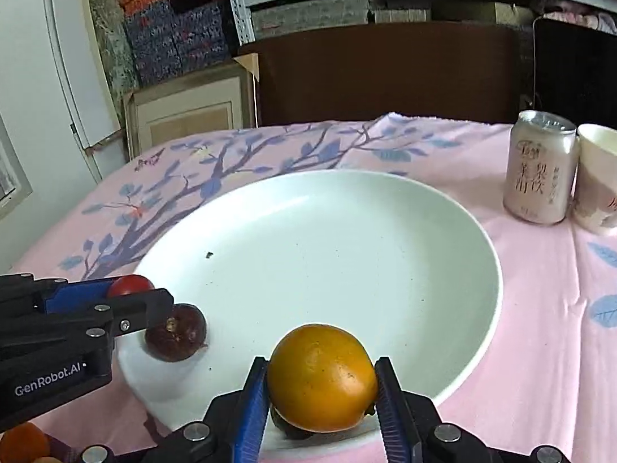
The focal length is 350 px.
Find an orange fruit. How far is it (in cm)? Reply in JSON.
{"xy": [321, 377], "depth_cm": 10.3}
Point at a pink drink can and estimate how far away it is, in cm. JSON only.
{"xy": [541, 168], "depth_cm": 23.1}
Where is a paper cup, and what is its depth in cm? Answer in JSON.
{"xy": [606, 185], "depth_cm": 20.6}
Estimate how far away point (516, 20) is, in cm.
70.8
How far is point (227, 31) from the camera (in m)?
1.000
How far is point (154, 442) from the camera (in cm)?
17.2
